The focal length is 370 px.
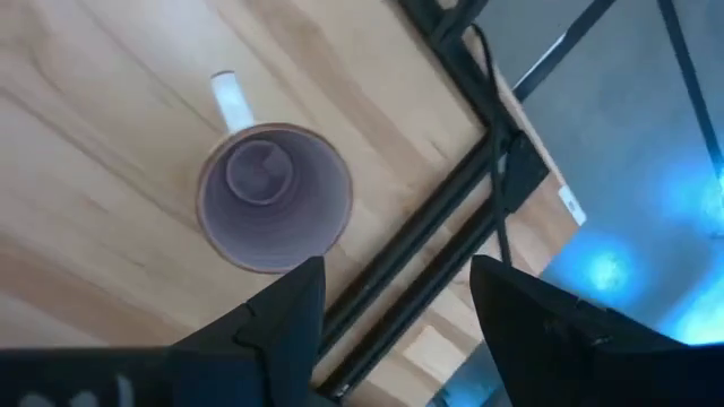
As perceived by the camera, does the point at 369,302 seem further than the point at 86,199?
Yes

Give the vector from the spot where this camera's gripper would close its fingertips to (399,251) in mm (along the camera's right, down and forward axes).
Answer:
(24, 25, 239)

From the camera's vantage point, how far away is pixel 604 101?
146.6 centimetres

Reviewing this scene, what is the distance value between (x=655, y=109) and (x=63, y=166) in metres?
2.04

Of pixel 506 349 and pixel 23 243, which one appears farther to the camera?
pixel 23 243

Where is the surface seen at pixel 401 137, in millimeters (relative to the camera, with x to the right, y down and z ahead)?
(34, -62, 333)

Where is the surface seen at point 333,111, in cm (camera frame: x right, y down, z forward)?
(-2.5, -7.8, 30.5)

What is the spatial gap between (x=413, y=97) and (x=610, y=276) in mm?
1891

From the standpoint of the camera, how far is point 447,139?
0.35m

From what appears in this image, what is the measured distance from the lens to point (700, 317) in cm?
219.2

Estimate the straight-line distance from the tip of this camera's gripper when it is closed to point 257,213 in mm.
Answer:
187

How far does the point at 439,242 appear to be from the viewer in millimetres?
366

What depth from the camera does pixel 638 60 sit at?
148.4 cm

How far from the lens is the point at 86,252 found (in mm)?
265

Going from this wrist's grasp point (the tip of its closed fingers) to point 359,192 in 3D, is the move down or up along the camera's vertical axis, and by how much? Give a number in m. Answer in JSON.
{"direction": "up", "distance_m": 0.030}

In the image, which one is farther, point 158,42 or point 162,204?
point 162,204

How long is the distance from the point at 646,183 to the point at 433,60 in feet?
6.07

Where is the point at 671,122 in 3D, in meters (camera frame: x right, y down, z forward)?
(1.399, -0.377, 1.647)

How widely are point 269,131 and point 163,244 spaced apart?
0.495ft

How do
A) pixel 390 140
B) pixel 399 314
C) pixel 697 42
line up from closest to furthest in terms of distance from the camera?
pixel 390 140 → pixel 399 314 → pixel 697 42

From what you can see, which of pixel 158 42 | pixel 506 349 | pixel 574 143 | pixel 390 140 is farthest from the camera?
pixel 574 143

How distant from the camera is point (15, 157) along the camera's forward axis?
0.24m

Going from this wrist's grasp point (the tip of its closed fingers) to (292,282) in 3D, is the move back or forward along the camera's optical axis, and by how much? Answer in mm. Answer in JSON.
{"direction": "back", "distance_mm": 23}

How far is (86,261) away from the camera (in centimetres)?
26.6

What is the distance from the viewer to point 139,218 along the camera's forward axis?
10.72 inches

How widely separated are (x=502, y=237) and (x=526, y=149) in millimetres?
92

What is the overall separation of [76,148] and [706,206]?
8.554 ft
